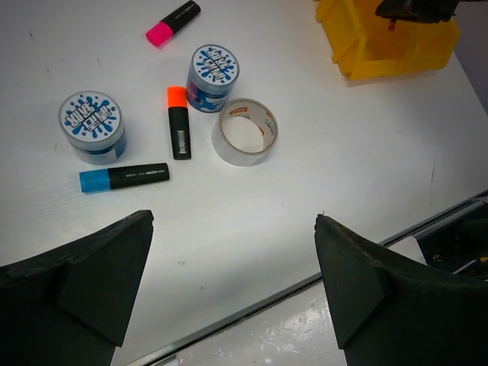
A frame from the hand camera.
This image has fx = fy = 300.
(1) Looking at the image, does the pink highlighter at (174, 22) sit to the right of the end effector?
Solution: no
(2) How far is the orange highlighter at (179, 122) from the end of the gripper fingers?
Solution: roughly 290 millimetres
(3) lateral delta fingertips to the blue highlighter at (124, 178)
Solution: left 142 millimetres
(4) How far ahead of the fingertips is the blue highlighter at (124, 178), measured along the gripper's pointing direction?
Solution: roughly 157 millimetres
